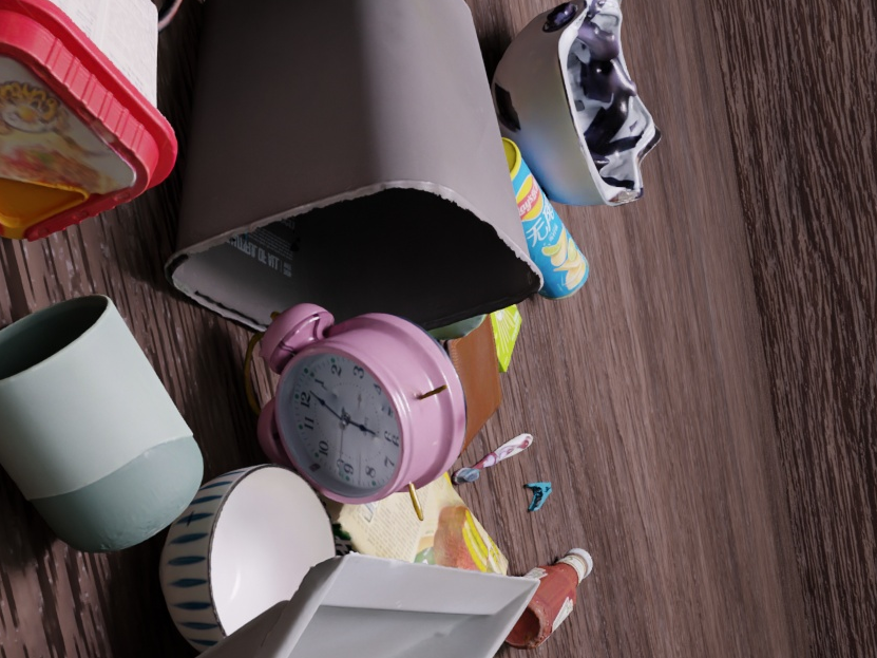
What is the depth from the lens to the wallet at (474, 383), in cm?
90.1
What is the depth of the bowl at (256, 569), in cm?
57.0
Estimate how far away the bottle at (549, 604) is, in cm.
100.6
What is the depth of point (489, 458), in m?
0.969
